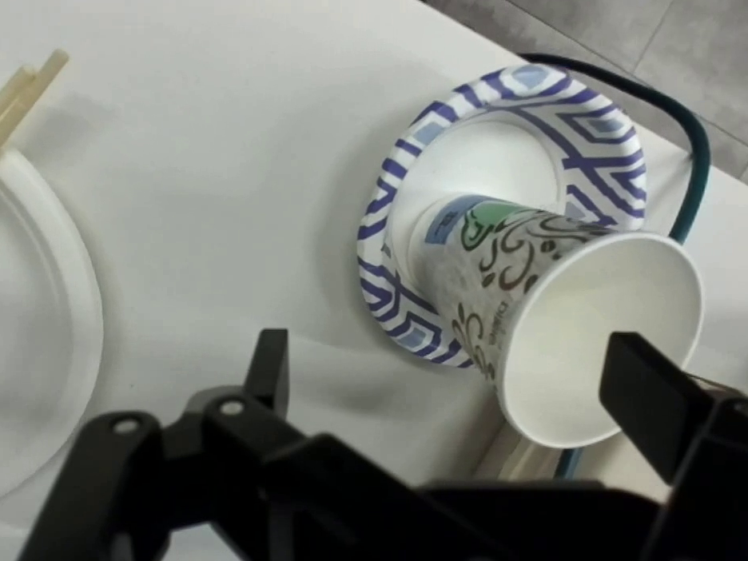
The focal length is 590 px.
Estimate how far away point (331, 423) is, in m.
0.342
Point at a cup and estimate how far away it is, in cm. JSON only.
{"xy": [537, 280], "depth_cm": 19.4}
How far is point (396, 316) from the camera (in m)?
0.284
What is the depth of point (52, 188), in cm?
25.2
